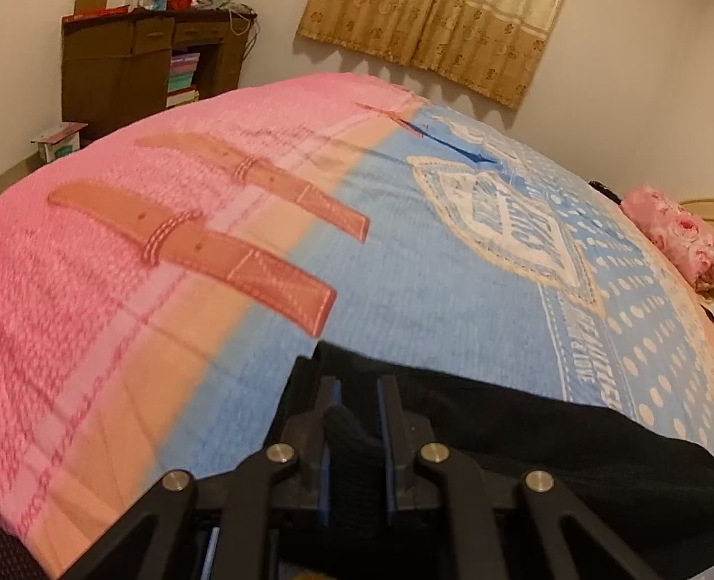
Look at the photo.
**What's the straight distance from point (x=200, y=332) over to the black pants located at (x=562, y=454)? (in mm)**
238

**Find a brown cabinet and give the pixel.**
(x=143, y=63)

